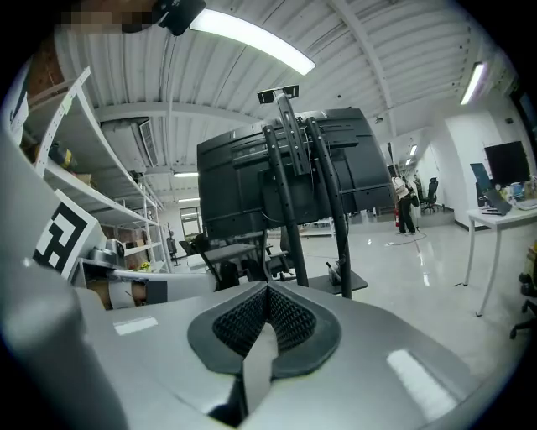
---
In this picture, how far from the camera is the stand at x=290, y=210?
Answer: Approximately 51.7 cm.
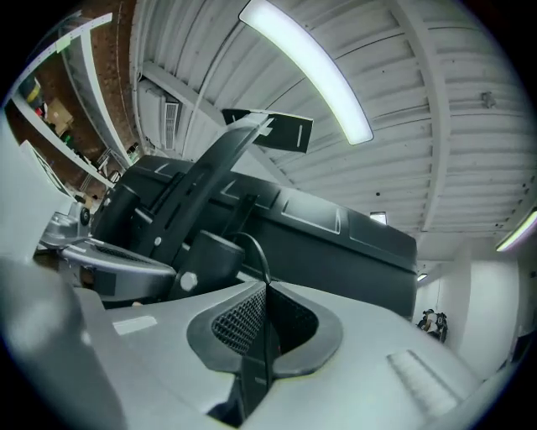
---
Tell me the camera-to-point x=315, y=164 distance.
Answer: About 150.7 cm from the camera.
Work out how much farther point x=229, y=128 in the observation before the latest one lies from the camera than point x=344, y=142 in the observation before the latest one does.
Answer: About 154.7 cm.
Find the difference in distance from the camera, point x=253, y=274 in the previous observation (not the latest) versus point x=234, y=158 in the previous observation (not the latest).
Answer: 32.5 cm more distance.
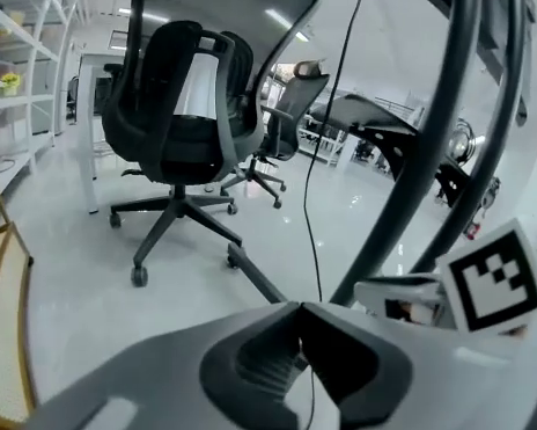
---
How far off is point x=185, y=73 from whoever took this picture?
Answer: Its depth is about 32.6 cm.
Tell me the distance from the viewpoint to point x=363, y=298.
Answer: Looks like 18.7 cm.
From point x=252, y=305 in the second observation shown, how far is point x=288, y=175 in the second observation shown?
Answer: It's about 195.9 cm.
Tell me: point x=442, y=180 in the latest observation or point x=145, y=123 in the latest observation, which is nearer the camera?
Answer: Pretty sure it's point x=442, y=180 in the latest observation.
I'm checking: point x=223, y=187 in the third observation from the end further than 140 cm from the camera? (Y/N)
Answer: N
